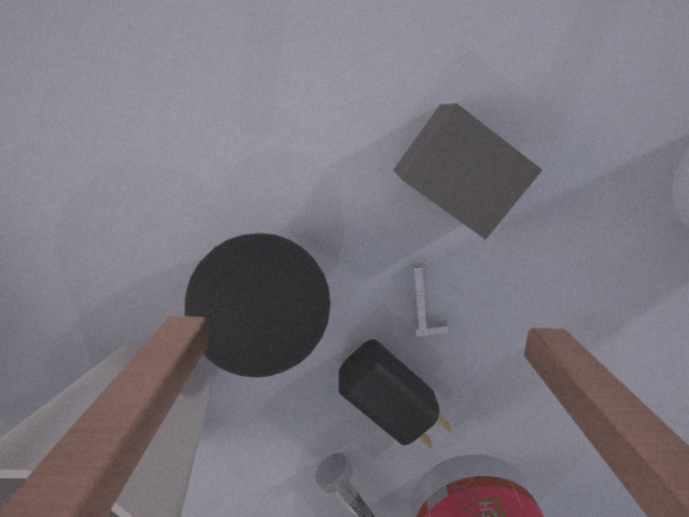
In the tool frame, the up-or-down offset from the tool line to the ball seen at (258, 304) is 0.3 centimeters up.
With respect to the gripper tips, the lateral displacement of the block seen at (466, 169) is 3.8 centimeters to the right.
Measured against the claw, the cup seen at (158, 463) lies left.
To point right at the bolt seen at (338, 479), I need to shift 1.0 centimeters to the left and 10.7 centimeters down.
For the fingers to line up with the ball seen at (258, 304), the hand should shift 3.6 centimeters to the left.
The forward offset of the spot at pixel (429, 135) from the gripper's fingertips along the gripper's pointing direction is 5.1 centimeters.
For alignment with the plug seen at (390, 393), the direction of travel is right.
Taken left-right from the claw, the spot at pixel (429, 135) is located 2.5 centimeters to the right.
